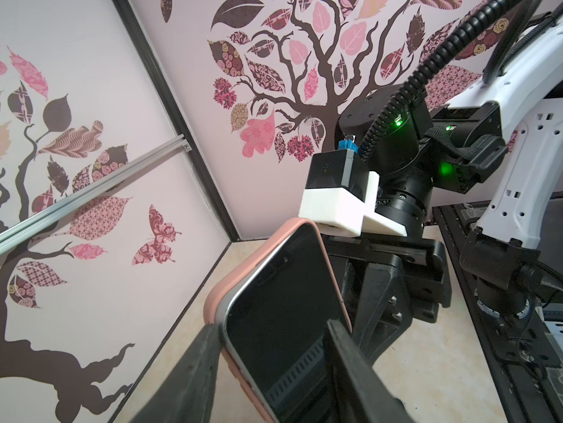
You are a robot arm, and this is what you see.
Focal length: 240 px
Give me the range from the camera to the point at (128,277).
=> about 0.635 m
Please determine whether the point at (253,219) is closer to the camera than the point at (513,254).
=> no
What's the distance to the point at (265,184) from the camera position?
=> about 0.856 m
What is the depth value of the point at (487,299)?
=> about 0.434 m
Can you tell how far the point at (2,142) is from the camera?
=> about 0.427 m
